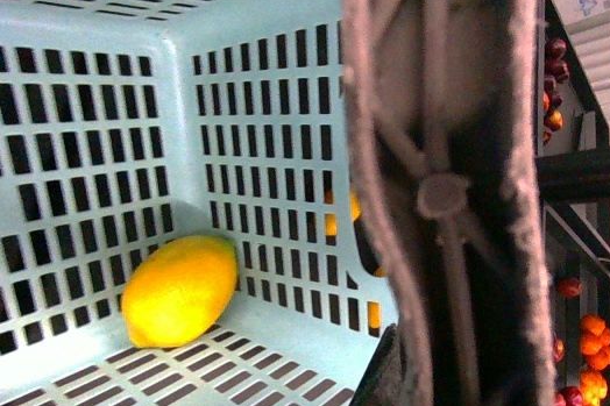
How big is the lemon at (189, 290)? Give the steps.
Physical size ≈ 7.0 cm
Opposite edges: (123, 290), (234, 290)
Apparent size = 234 - 123 = 111 px
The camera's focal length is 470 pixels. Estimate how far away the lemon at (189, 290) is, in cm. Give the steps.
Depth = focal length * physical size / apparent size = 470 * 7.0 / 111 = 29.6 cm
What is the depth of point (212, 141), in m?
0.318
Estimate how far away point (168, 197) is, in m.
0.324
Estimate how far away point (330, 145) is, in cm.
26.4
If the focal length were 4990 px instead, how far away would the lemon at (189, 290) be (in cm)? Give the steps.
Depth = focal length * physical size / apparent size = 4990 * 7.0 / 111 = 314.7 cm
